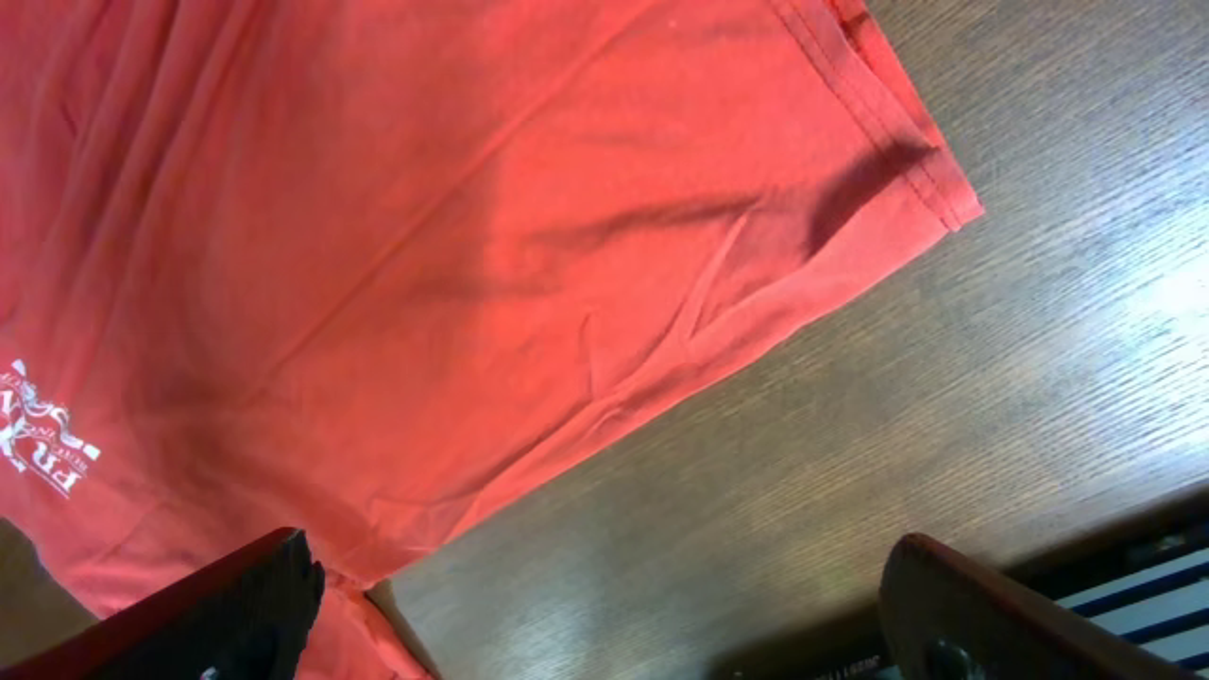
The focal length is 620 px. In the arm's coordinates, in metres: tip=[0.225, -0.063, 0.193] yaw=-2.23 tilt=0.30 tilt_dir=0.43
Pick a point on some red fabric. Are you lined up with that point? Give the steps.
Red fabric: pixel (408, 233)
Where the gripper would land: (717, 294)
Error right in the picture ≈ -0.157 m
Error up in the picture ≈ 0.023 m
Picture right, in the arm's axes = (cos(yaw), sin(yaw)) = (cos(-2.23), sin(-2.23)) = (-0.612, -0.790)
Picture up, in the arm's axes = (-sin(yaw), cos(yaw)) = (0.790, -0.612)
Move = error right · picture right + error up · picture up = -0.157 · (-0.612, -0.790) + 0.023 · (0.790, -0.612) = (0.114, 0.110) m
Goal = tip + move = (0.225, -0.063) + (0.114, 0.110) = (0.339, 0.047) m
Distance to move = √(0.114² + 0.110²) = 0.158 m
Lined up (within 0.02 m)? 0.158 ≥ 0.02, so no
